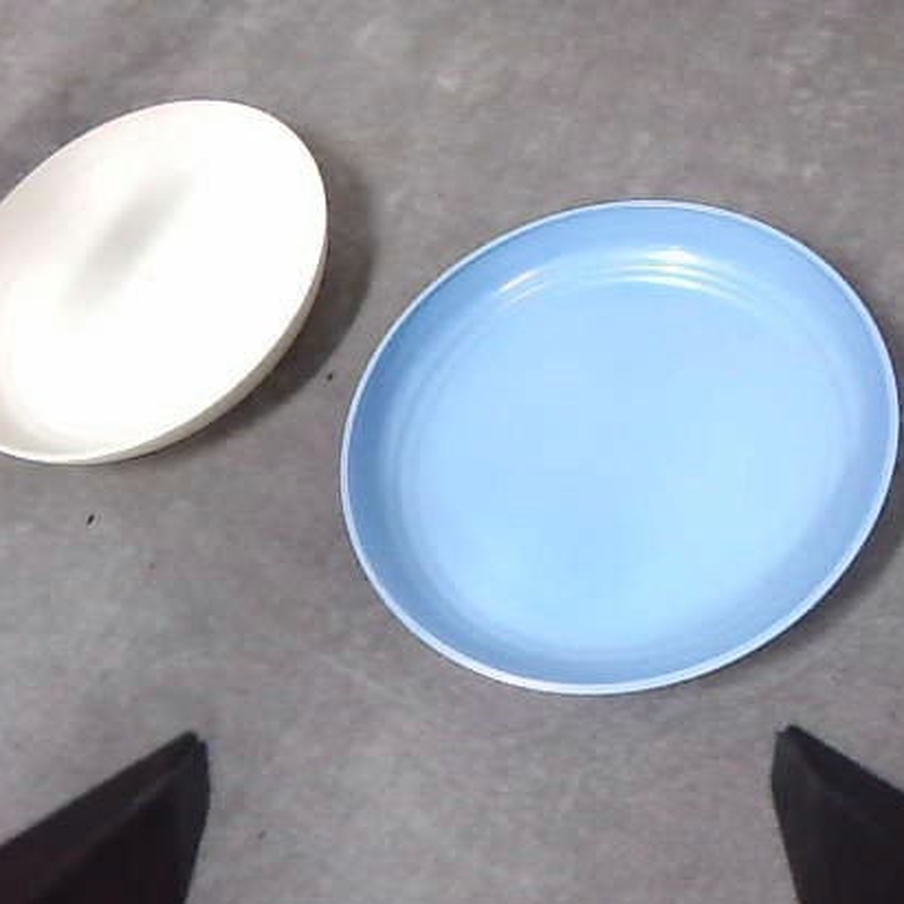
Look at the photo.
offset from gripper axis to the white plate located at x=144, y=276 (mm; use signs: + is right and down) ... -167, -10
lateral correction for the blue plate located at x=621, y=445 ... right
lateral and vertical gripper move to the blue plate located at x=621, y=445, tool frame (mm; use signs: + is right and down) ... 49, 35
